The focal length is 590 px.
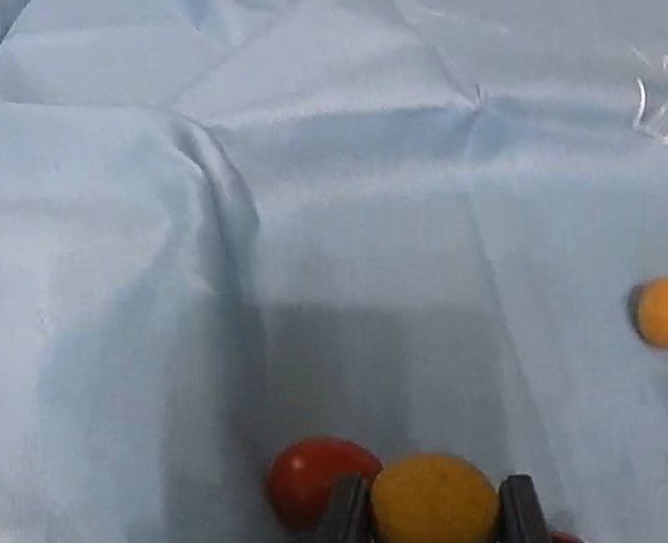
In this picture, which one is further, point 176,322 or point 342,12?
point 342,12

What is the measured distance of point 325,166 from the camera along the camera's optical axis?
21.7 centimetres

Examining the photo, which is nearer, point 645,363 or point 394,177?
point 645,363

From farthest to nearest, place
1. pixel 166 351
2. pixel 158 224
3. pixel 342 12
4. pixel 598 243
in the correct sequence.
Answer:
pixel 342 12 → pixel 598 243 → pixel 158 224 → pixel 166 351

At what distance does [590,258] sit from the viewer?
0.697ft

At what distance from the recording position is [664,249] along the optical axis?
219 mm

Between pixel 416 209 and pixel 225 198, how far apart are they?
2.80 inches

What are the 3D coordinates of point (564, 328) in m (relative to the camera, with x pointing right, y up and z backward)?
(0.079, -0.019, -0.192)

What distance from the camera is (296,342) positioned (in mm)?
183

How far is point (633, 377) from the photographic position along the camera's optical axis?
0.593ft

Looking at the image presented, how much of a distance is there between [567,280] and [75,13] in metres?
0.297

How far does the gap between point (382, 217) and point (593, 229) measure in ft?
0.282

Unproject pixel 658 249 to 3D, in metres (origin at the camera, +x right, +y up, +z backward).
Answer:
(0.133, 0.012, -0.218)

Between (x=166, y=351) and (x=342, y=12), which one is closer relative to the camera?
(x=166, y=351)

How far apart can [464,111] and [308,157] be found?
0.063m

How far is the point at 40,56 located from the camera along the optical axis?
0.269 metres

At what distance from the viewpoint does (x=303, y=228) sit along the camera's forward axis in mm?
211

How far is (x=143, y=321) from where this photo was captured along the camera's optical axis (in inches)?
6.24

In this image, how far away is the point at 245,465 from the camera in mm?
136

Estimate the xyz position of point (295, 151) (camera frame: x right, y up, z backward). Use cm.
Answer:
(-1.5, 4.4, -21.3)

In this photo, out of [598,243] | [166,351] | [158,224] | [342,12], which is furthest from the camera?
[342,12]

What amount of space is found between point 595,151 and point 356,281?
127mm

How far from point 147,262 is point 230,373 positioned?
0.147 feet
